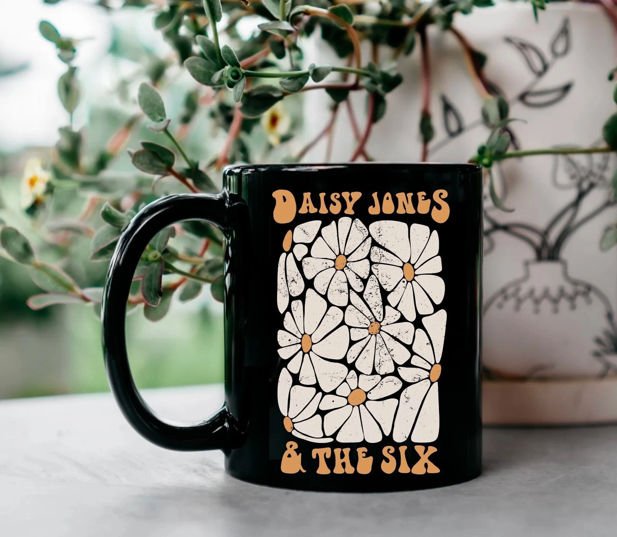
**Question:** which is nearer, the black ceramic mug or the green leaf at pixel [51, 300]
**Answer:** the black ceramic mug

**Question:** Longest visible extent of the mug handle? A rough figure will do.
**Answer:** 7 centimeters

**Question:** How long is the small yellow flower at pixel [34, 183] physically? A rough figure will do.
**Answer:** 2 centimeters

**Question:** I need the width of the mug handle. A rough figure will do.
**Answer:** 4 centimeters

